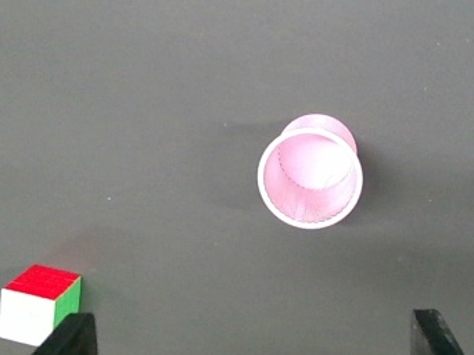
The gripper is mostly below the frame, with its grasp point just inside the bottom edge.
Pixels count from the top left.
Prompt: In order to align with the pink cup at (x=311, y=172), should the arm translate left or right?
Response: right

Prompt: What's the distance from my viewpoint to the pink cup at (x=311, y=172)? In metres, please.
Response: 0.545

